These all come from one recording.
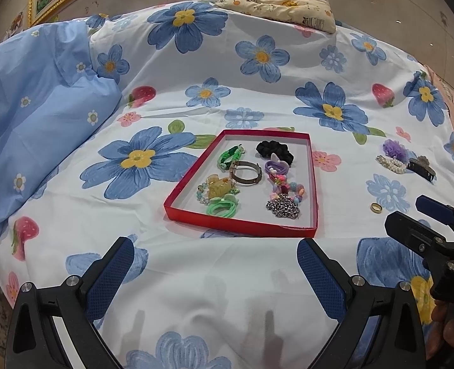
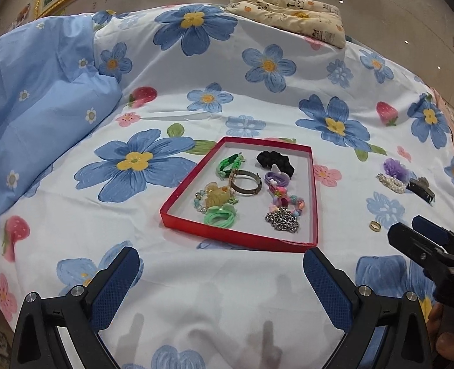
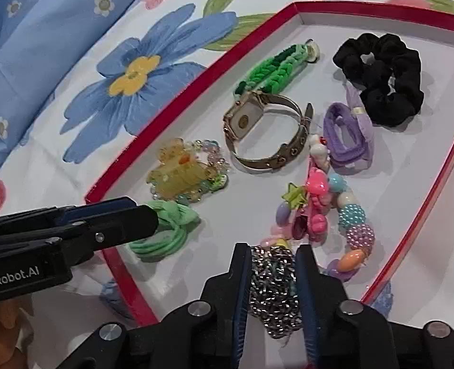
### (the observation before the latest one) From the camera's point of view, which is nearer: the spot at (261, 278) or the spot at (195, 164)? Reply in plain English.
That would be the spot at (261, 278).

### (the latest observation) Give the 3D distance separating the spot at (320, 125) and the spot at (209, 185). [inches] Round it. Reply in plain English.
About 3 in.

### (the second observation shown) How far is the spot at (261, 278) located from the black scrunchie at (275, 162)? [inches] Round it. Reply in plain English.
Roughly 10 in.

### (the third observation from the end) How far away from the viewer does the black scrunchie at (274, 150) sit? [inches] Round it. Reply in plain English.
Roughly 15 in.

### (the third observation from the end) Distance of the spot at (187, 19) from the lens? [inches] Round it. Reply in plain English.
Its depth is about 18 in.

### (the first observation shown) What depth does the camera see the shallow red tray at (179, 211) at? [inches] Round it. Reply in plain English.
About 10 in.

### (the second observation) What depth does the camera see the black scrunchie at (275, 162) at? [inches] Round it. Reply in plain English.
The depth is 15 in.

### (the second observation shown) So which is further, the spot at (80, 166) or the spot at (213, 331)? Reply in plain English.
The spot at (80, 166), by depth.

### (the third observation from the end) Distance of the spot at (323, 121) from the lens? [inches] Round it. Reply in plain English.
It's roughly 20 in from the lens.

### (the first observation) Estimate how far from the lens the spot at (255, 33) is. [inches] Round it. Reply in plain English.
It's 19 in away.

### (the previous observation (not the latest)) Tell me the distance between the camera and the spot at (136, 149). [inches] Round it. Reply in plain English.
Depth: 17 in.

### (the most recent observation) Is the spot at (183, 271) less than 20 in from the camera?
yes

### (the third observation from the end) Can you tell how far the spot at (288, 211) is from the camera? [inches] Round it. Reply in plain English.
11 in from the camera.

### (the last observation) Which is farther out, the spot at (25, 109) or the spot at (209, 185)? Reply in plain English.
The spot at (25, 109) is deeper.

